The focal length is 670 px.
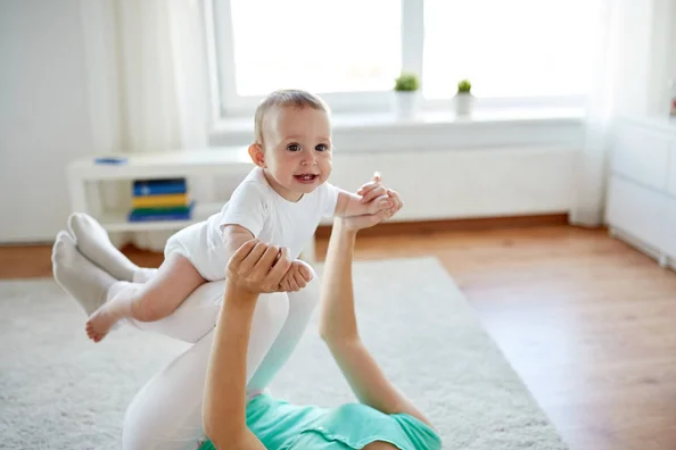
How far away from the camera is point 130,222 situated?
3020 mm

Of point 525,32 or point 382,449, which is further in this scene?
point 525,32

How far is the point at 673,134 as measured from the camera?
2903mm

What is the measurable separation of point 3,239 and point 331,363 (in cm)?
213

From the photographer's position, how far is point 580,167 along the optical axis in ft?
11.6

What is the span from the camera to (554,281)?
289 centimetres

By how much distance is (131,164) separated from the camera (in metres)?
2.92

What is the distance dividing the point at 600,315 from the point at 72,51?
2.63 meters

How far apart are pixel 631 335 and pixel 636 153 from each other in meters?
1.14

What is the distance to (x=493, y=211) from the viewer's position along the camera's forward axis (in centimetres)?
359

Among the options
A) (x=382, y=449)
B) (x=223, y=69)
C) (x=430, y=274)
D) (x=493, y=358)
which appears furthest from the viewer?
(x=223, y=69)

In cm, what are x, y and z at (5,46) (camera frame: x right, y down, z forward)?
(-157, -85, 317)

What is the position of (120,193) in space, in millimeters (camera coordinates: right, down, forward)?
(-1071, -154, 3297)

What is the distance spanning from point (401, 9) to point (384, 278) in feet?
4.96

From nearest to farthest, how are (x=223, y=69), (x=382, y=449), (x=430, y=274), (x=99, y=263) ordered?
(x=382, y=449)
(x=99, y=263)
(x=430, y=274)
(x=223, y=69)

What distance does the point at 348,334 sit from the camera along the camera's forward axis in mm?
1392

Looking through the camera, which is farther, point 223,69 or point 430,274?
point 223,69

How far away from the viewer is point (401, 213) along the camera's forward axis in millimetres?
3524

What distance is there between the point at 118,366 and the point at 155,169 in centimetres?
97

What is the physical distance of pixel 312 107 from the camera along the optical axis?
4.23 ft

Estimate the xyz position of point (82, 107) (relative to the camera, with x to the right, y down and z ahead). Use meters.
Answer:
(-1.25, -0.58, 3.29)

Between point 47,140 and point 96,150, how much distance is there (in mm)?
299

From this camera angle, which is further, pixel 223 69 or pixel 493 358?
pixel 223 69
